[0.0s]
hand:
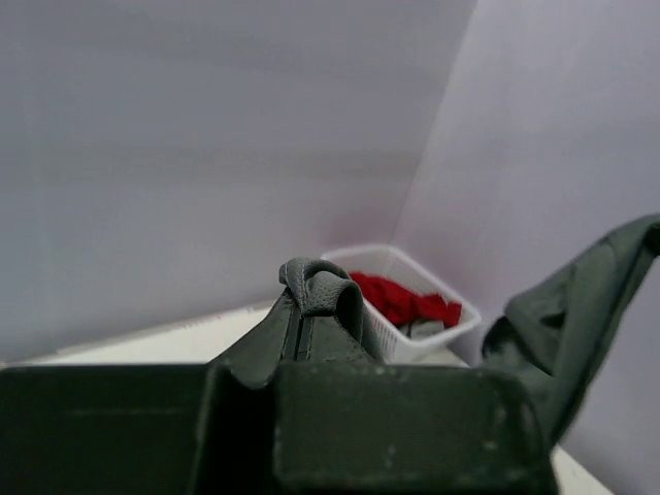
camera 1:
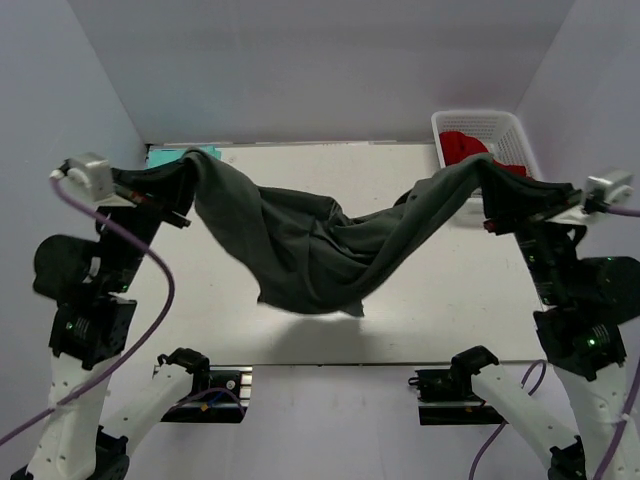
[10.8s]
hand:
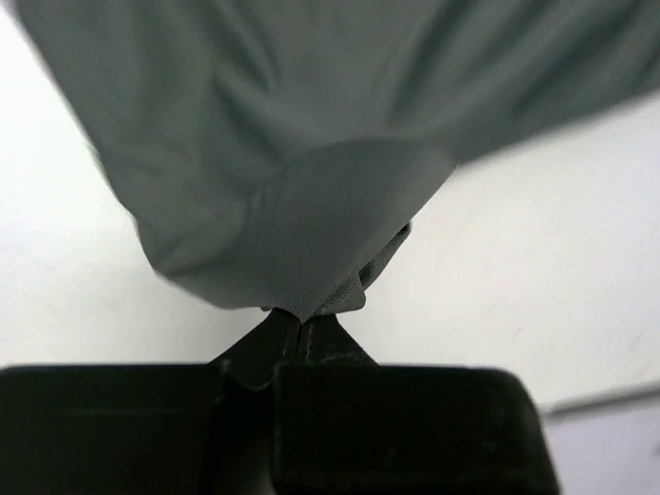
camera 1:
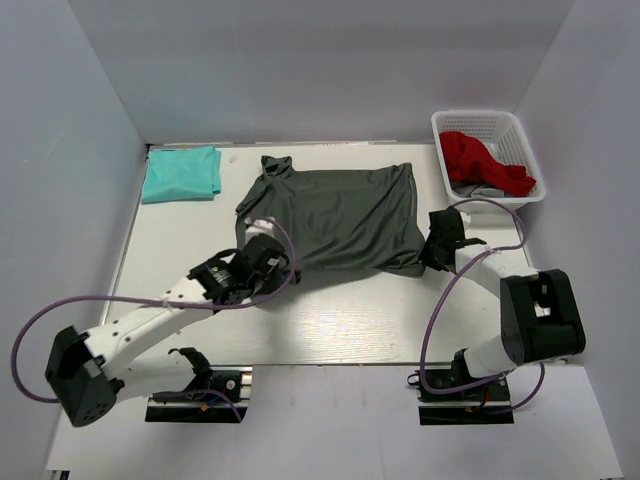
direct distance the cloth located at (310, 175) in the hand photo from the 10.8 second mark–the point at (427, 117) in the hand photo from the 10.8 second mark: 0.084 meters
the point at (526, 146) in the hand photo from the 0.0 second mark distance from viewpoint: 0.827 meters
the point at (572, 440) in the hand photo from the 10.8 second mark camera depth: 0.336 meters
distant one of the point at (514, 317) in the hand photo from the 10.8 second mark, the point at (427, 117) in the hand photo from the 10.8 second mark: the point at (514, 317) in the hand photo from the 10.8 second mark
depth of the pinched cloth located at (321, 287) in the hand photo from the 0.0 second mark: 0.134 meters
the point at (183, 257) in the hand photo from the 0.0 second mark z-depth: 0.792 meters
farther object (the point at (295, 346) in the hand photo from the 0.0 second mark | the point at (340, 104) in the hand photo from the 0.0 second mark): the point at (340, 104) in the hand photo from the 0.0 second mark
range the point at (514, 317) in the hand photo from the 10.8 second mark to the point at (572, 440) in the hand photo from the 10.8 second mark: 0.128 meters
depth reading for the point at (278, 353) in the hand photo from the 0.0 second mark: 0.086 meters
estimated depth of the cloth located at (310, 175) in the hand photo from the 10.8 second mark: 0.246 meters
